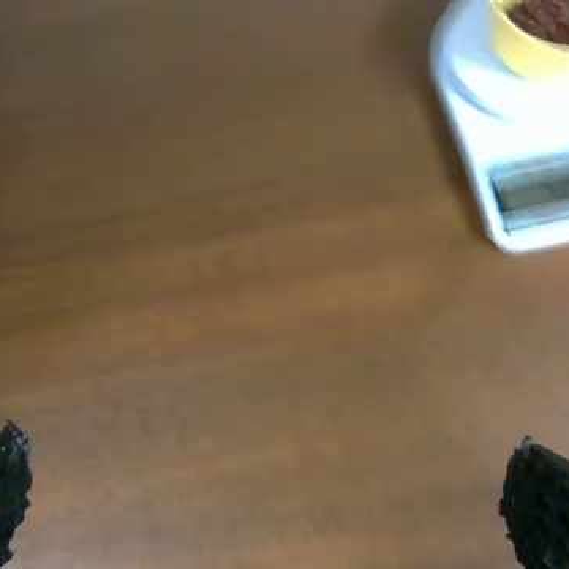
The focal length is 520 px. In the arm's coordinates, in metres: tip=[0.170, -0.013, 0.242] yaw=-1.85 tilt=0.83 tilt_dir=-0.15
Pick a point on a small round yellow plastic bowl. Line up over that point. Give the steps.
Small round yellow plastic bowl: pixel (539, 57)
Spot straight below the gripper: (326, 479)
Offset right in the image ≈ 0.147 m
Offset up in the image ≈ 0.254 m
Image right, in the arm's axes = (cos(yaw), sin(yaw)) = (cos(-1.85), sin(-1.85)) = (-0.276, -0.961)
Image up, in the arm's axes = (-sin(yaw), cos(yaw)) = (0.961, -0.276)
Move = offset right · image right + offset up · image up = 0.147 · (-0.276, -0.961) + 0.254 · (0.961, -0.276) = (0.204, -0.211) m
New position = tip + move = (0.170, -0.013) + (0.204, -0.211) = (0.374, -0.224) m
Distance to move = √(0.204² + (-0.211)²) = 0.293 m
Lined up before the move (within 0.02 m)? 0.293 ≥ 0.02, so no
